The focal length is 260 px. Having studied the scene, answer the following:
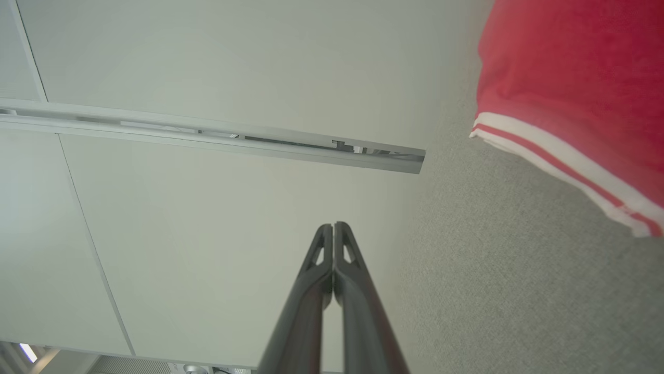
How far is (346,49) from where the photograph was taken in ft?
2.052

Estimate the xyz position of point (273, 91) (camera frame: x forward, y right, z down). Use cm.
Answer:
(66.7, -14.9, -24.1)

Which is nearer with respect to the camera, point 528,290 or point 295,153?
point 528,290

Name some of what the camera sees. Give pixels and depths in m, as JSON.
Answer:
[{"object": "red garment", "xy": [565, 83], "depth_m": 0.120}]

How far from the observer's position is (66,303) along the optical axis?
2.927ft

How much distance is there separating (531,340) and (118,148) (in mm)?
956

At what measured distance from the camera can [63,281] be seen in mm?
868

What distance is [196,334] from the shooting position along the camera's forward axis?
3.248 feet

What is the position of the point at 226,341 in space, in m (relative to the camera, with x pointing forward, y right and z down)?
(0.994, -0.435, 0.634)

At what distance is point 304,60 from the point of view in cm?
63.8

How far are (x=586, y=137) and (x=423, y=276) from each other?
10.16 inches

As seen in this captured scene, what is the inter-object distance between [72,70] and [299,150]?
0.613 meters

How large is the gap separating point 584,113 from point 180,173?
85.1cm

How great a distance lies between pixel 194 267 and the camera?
0.873 m

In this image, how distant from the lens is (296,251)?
0.833 m

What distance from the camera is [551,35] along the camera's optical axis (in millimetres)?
124

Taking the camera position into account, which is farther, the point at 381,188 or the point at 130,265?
the point at 130,265

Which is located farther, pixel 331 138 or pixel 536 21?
pixel 331 138
